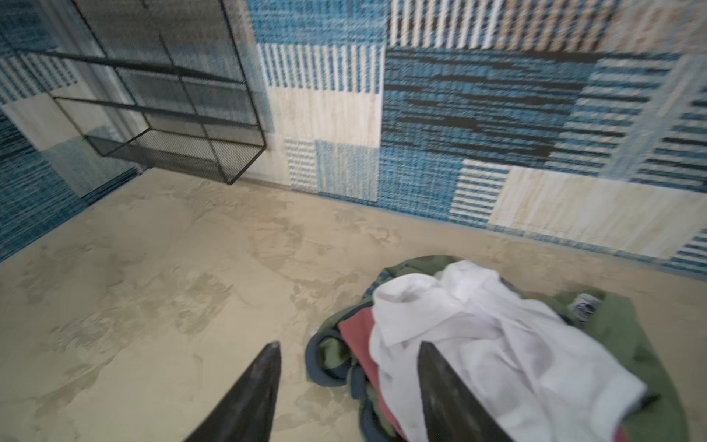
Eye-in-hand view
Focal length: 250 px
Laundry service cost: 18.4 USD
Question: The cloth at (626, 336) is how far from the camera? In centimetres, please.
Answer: 25.7 cm

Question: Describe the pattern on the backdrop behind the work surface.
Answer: Blue and white patchwork of stripes

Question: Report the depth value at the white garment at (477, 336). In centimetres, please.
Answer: 19.9 cm

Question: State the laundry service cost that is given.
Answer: The laundry service cost is 18.4 USD.

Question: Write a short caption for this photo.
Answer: Gripper approaching a pile of crumpled fabric

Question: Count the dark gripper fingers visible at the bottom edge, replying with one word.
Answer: Two

